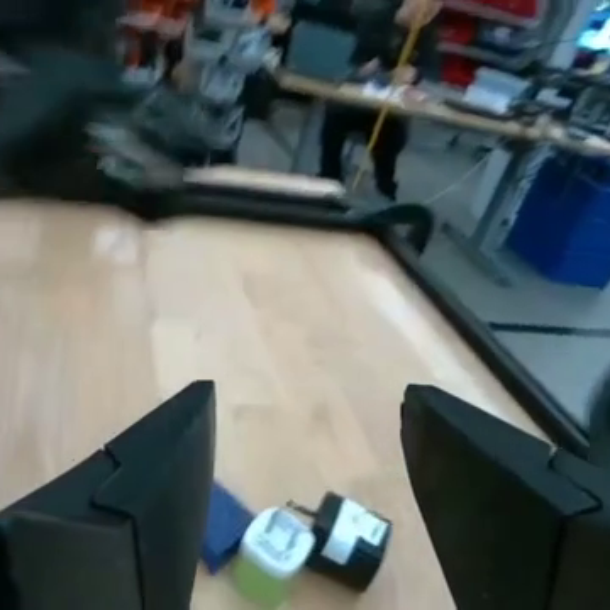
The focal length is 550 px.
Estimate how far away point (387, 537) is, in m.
0.276
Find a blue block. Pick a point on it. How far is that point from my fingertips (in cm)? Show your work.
Where the fingertips would meet: pixel (306, 401), depth ≈ 10.9 cm
Blue block: pixel (229, 517), depth ≈ 28.3 cm
Ahead = object depth - fingertip depth = 28.3 - 10.9 = 17.4 cm
Right of the fingertips ≈ -2.3 cm
Down from the fingertips ≈ 9.0 cm
Total distance = √(ahead² + right² + down²) = √(17.4² + (-2.3)² + 9.0²) = 19.7 cm
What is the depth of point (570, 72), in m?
4.496
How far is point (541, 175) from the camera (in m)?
2.898
